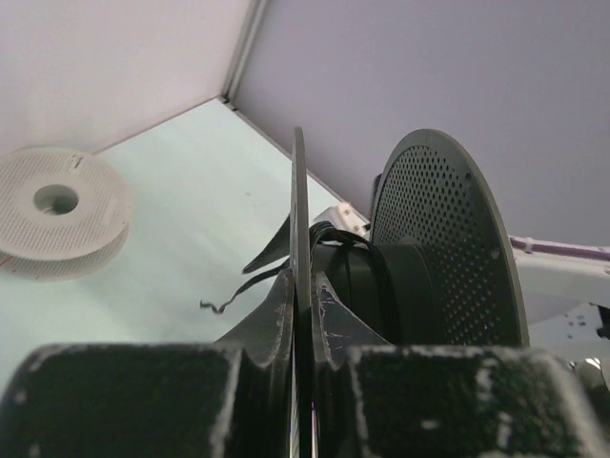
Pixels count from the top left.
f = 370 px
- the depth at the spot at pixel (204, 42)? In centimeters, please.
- The camera is 74.7 centimeters from the spot at pixel (204, 42).
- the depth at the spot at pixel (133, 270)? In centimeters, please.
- Roughly 59.5 centimeters.
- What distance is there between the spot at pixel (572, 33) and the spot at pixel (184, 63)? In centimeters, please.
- The distance is about 68.3 centimeters.
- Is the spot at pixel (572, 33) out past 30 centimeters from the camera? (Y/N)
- Y
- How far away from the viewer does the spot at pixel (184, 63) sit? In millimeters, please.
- Estimated at 740 millimeters.
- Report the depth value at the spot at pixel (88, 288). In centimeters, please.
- 55.1 centimeters.
